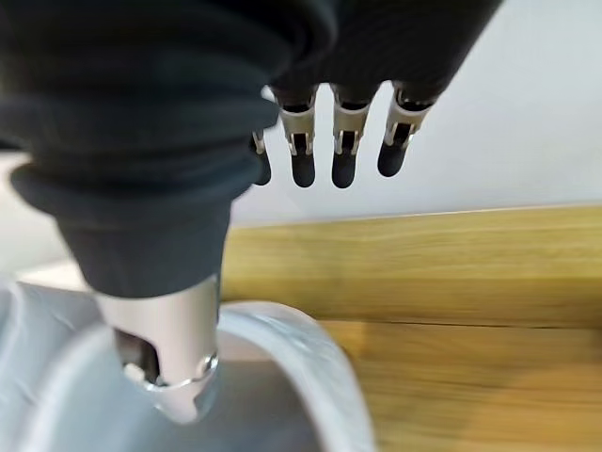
depth at point 430,51: 2.4 in
further back: point 416,62 or point 591,362: Point 591,362
point 596,377 to point 416,62 dist: 5.8 in
measured depth of point 324,397: 4.7 in
point 229,373 distance from lens: 6.1 in
